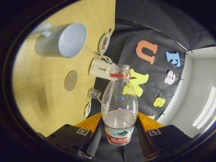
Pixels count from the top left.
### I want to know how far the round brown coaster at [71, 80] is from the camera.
32.2 cm.

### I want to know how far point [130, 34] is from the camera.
69.4 cm.

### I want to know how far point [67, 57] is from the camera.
9.4 cm.

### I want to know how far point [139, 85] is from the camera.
88.6 cm.

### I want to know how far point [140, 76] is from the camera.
85.2 cm.

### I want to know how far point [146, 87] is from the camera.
90.3 cm.

